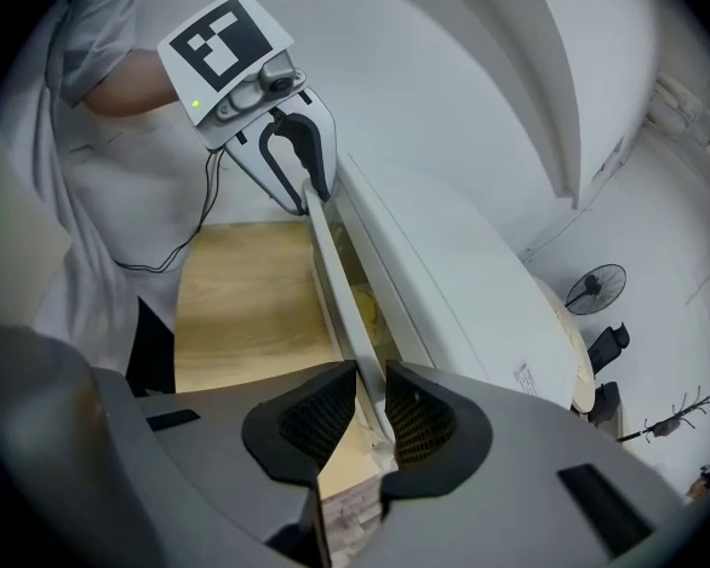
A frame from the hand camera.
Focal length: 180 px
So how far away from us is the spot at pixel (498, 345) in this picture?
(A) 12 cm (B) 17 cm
(A) 12 cm

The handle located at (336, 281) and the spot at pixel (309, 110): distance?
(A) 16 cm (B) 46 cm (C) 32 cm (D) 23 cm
(A) 16 cm

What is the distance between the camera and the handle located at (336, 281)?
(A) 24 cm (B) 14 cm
(B) 14 cm

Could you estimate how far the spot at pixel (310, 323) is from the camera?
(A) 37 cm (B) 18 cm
(A) 37 cm

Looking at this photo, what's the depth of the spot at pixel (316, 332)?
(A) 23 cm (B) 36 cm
(B) 36 cm

